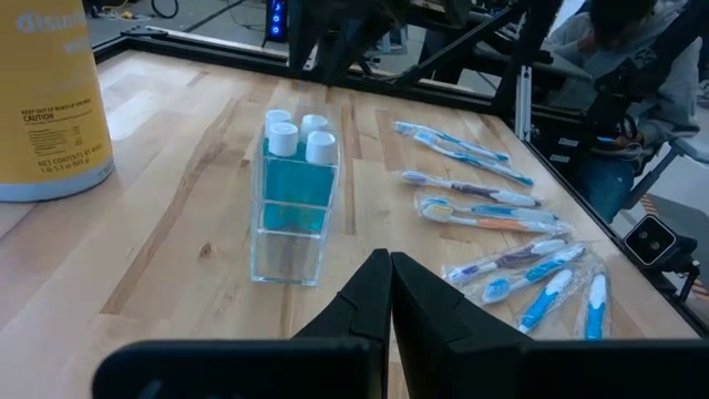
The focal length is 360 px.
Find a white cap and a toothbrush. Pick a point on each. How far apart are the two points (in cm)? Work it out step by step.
White cap: pixel (284, 131), depth ≈ 28.6 cm
Toothbrush: pixel (550, 294), depth ≈ 32.9 cm
Offset in the image plane ≈ 27.5 cm
Depth offset = 32.9 - 28.6 = 4.3 cm
Total distance = √(offset in the image plane² + depth offset²) = √(27.5² + 4.3²) = 27.8 cm
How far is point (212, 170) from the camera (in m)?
0.393
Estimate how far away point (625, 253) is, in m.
0.417
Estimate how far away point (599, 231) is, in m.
0.452
